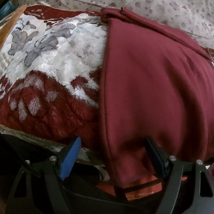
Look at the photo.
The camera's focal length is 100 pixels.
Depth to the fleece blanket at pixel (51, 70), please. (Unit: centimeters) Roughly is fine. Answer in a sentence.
That's 12 cm.
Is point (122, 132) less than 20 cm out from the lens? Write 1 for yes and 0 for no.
1
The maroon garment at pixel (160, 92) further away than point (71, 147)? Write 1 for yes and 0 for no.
1
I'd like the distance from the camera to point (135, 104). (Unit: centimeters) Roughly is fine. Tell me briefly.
About 11 cm from the camera.
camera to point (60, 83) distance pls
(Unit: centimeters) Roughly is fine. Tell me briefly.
Depth: 12 cm.
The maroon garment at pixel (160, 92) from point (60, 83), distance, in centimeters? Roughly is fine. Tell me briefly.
Close to 13 cm.
